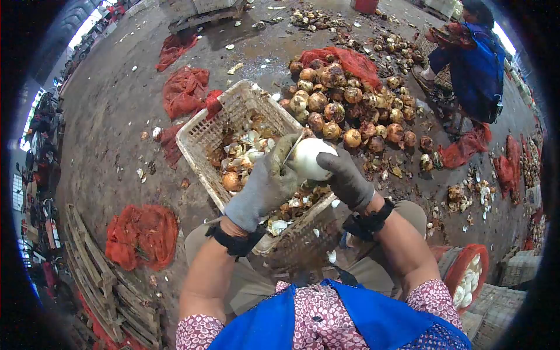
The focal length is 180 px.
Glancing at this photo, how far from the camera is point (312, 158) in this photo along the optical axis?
27.3cm

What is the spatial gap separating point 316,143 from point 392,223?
0.197 metres

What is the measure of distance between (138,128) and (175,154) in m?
0.499

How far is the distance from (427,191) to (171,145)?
139.4 centimetres

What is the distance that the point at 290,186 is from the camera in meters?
0.260

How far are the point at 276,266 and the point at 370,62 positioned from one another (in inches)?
46.68

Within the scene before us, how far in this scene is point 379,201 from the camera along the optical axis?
28.1 cm

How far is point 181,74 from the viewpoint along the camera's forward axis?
37.93 inches

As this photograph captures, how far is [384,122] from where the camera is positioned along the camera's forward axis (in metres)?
0.756

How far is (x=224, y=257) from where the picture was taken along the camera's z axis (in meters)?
0.252

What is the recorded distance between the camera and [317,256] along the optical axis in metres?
0.697

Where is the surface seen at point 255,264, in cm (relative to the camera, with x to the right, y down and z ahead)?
(-11.6, 39.5, 71.5)

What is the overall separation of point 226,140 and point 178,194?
0.373m

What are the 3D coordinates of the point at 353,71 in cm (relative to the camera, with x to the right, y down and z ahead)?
(34.2, -50.0, 70.9)

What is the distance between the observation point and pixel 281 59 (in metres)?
0.931

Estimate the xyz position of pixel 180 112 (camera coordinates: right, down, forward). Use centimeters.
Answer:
(-58.6, -35.6, 86.2)

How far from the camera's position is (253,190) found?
0.861 ft

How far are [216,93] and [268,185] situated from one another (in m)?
0.545
